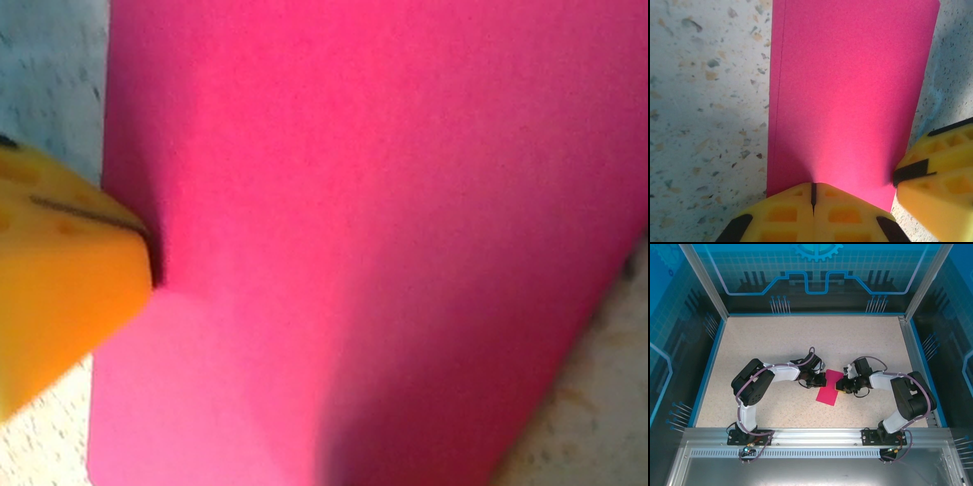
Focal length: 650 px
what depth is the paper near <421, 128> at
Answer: About 75 millimetres from the camera.
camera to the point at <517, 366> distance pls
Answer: I'd say 74 millimetres.
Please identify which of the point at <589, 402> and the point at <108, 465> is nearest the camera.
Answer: The point at <589, 402>, it seems.
